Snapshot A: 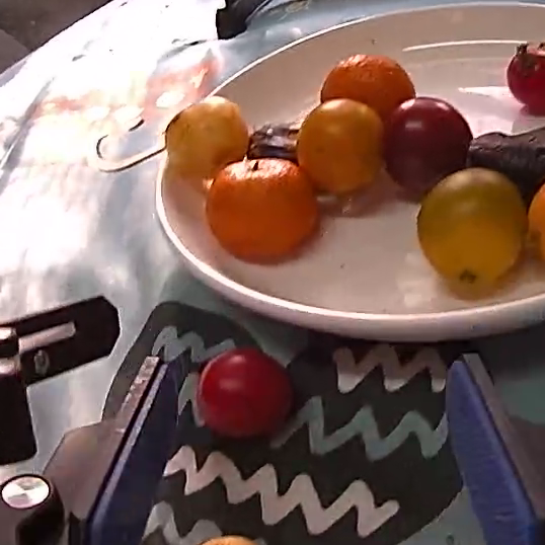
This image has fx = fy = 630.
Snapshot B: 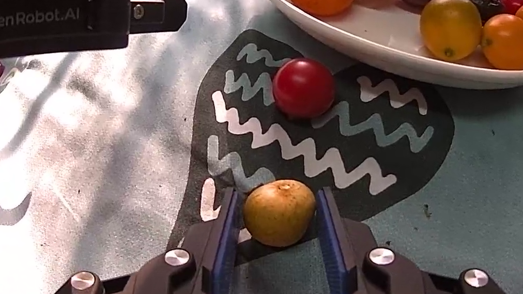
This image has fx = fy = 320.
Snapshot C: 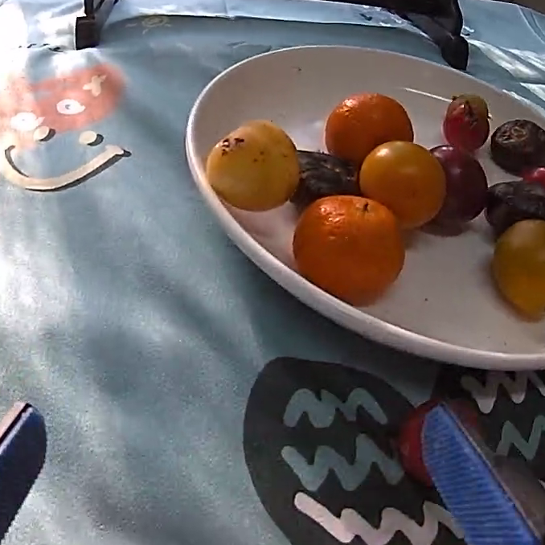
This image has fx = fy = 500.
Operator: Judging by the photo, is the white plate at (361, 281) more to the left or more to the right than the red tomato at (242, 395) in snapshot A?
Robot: Right.
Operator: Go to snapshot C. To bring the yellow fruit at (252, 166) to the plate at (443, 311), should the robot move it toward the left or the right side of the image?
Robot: Right.
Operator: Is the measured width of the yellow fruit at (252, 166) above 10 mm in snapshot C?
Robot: Yes.
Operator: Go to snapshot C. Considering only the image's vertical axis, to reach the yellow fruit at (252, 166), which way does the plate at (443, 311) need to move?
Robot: Up.
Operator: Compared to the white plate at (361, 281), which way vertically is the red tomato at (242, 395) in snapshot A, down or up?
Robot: Down.
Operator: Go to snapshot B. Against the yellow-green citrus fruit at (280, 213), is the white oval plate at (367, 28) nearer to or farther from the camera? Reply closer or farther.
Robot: Farther.
